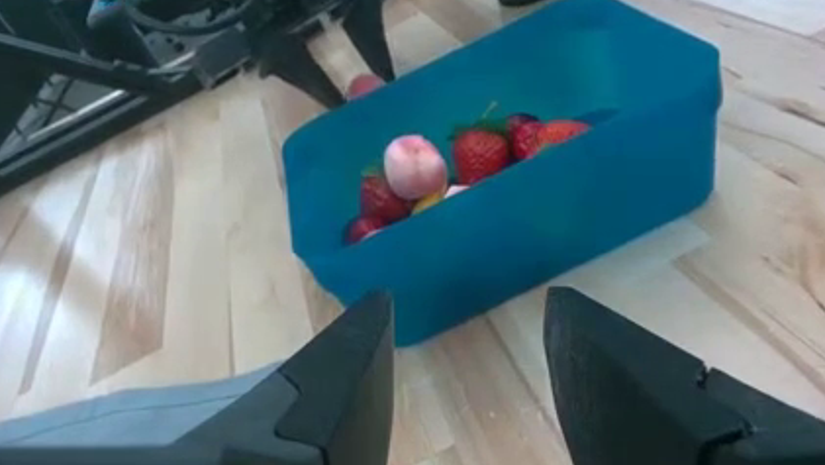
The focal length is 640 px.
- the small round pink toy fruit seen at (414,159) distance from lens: 31.6 centimeters.
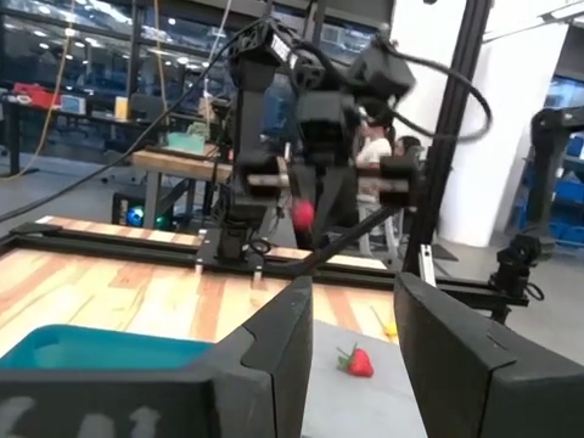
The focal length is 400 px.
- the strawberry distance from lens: 49.8 centimeters.
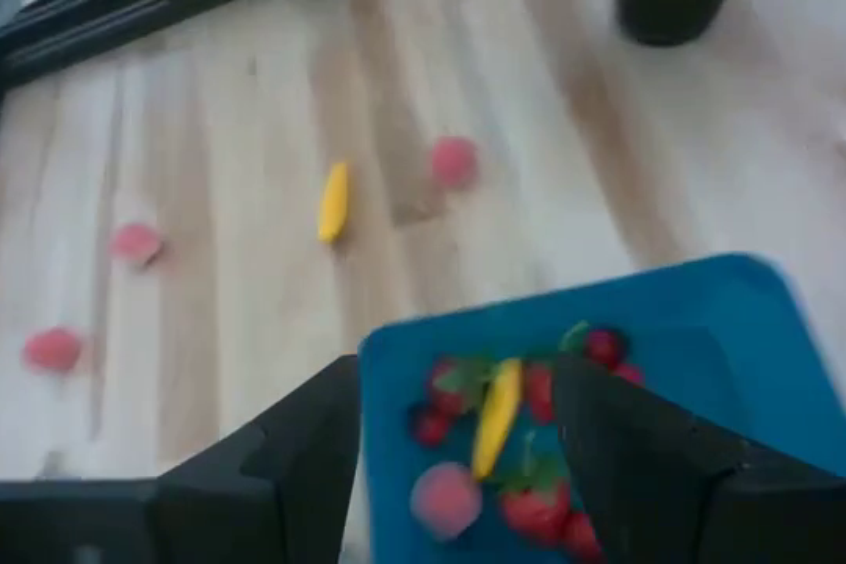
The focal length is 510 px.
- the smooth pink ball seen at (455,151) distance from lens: 31.9 centimeters.
